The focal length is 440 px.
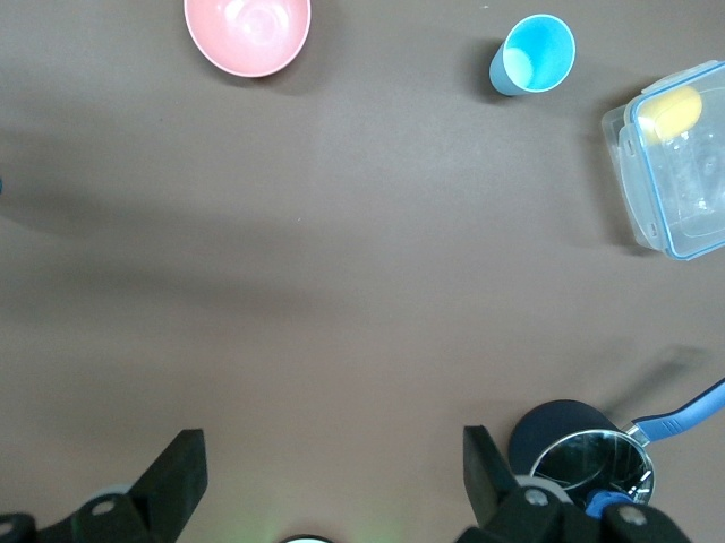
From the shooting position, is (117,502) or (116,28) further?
(116,28)

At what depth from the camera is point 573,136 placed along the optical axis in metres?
0.56

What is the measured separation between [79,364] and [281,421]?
11.47 inches

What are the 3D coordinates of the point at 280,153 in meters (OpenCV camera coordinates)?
(-0.107, -0.151, 0.550)

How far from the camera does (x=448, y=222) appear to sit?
1.885 ft

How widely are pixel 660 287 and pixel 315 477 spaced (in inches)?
22.24

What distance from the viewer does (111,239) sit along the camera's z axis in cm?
56.8

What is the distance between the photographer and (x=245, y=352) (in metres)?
0.61

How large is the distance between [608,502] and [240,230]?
58.1 cm

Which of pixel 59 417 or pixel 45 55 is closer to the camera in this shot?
pixel 45 55

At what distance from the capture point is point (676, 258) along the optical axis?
0.52m

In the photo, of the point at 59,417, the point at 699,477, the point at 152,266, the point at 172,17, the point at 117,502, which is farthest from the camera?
the point at 699,477

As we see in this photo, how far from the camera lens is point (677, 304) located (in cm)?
60.8

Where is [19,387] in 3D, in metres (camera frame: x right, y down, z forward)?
(-0.486, 0.161, 0.610)

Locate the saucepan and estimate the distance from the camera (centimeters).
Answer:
(583, 455), 58.2 centimeters

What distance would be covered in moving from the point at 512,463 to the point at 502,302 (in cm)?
23.6

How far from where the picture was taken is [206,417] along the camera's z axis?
0.63m

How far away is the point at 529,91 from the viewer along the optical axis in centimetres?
48.1
